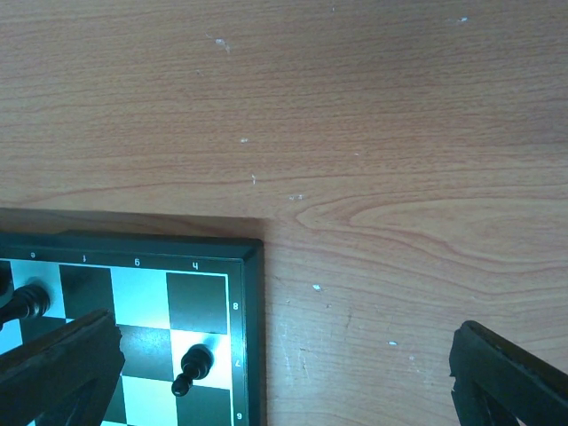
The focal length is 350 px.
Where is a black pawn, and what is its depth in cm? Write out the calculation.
Location: (198, 359)
Edges: (171, 389), (209, 350)
Size in pixels = sqrt((209 - 171)^2 + (389 - 350)^2) = 54 px
True size: about 2.5 cm
Depth = focal length * true size / size in pixels = 350 * 2.5 / 54 = 16.2 cm
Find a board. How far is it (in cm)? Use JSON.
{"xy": [178, 293], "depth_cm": 17.5}
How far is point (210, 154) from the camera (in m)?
0.18
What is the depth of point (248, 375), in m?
0.18
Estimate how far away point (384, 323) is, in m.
0.18
